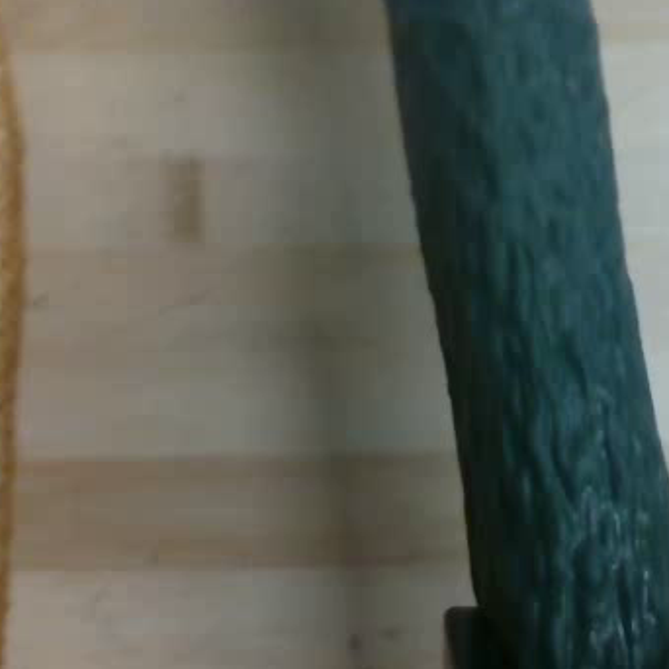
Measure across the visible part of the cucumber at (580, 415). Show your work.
Actual size ≈ 2.6 cm
Edges: (457, 434), (652, 404)
Size in pixels = √((652 - 457)² + (434 - 404)²) = 197 px
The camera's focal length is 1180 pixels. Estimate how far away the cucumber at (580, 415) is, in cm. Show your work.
Distance = focal length × actual size / size in pixels = 1180 × 2.6 / 197 = 15.6 cm
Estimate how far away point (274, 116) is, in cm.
27.2
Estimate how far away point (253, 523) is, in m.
0.25
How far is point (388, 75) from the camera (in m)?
0.28
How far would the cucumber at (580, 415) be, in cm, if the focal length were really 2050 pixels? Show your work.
Distance = focal length × actual size / size in pixels = 2050 × 2.6 / 197 = 27.1 cm
